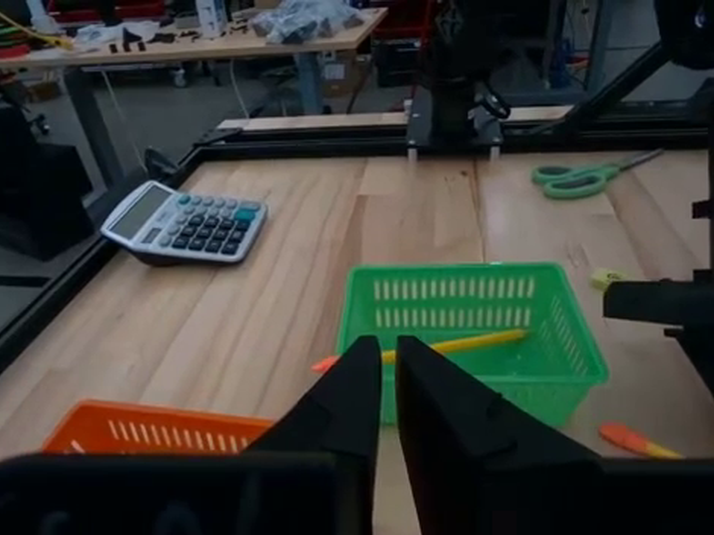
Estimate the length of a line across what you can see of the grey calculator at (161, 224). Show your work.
Actual span ≈ 15.2 cm
Edges: (109, 214), (253, 242)
Apparent span = sqrt((253 - 109)^2 + (242 - 214)^2) = 147 px
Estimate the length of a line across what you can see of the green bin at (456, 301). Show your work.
Actual span ≈ 17.4 cm
Edges: (350, 276), (603, 361)
Apparent span = sqrt((603 - 350)^2 + (361 - 276)^2) = 267 px
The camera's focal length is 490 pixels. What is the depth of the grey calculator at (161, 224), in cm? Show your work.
Depth = focal length * actual span / apparent span = 490 * 15.2 / 147 = 50.7 cm
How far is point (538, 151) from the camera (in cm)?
64.4
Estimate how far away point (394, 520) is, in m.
0.269
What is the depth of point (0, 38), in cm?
218.9
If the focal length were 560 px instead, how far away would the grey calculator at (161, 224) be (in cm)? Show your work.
Depth = focal length * actual span / apparent span = 560 * 15.2 / 147 = 57.9 cm
